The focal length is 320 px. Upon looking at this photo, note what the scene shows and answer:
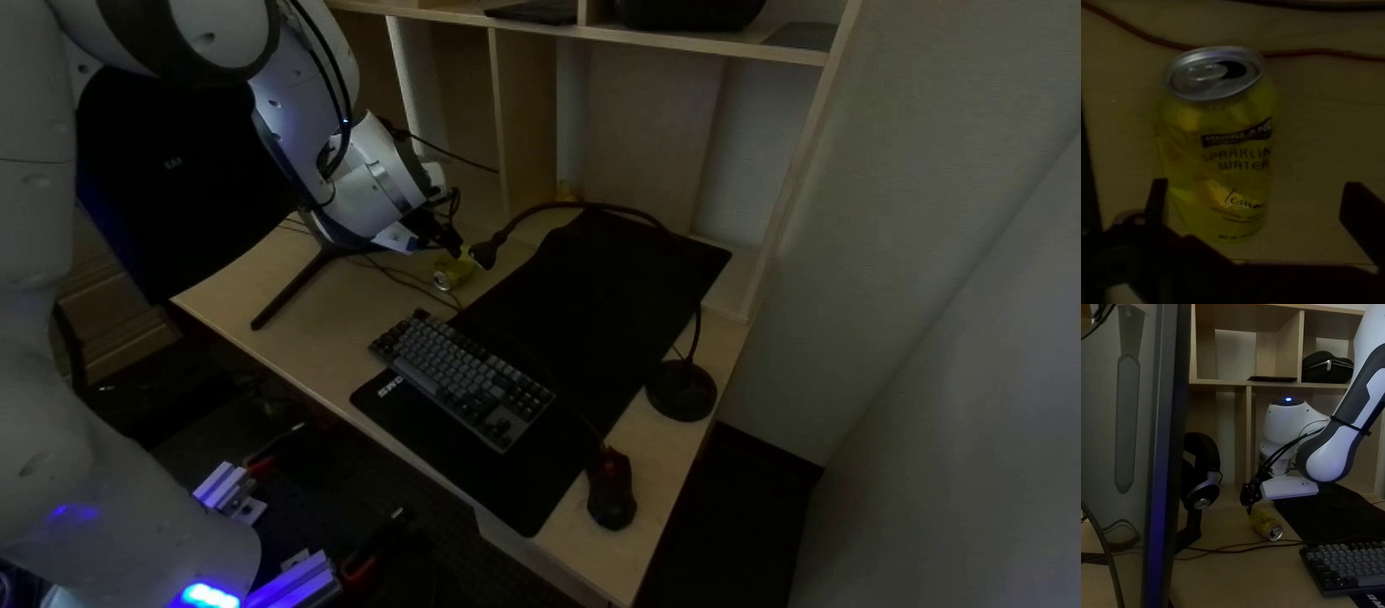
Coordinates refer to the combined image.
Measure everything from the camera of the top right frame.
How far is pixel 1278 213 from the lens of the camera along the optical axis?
0.303 m

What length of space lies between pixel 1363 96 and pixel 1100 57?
0.169m

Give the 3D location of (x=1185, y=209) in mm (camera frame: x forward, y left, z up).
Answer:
(210, 31, -39)

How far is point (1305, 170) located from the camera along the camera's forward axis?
265 millimetres

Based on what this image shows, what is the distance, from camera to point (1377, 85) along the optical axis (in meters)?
0.217

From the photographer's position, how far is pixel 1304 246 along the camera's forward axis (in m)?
0.344

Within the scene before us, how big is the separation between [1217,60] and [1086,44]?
0.076 metres

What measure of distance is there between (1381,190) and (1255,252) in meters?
0.139

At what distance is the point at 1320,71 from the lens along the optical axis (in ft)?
0.671

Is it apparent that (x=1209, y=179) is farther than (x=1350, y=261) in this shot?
No

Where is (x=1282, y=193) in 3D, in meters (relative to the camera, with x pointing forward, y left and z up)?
(0.282, -0.042, -0.036)

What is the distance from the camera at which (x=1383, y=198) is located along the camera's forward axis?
299 mm

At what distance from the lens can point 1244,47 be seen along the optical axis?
0.187m

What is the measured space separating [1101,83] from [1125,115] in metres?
0.027

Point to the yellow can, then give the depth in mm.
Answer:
(1216, 148), 170 mm

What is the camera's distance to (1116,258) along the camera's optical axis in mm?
108

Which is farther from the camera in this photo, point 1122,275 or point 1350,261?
point 1350,261

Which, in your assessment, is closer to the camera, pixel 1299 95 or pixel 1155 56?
pixel 1155 56
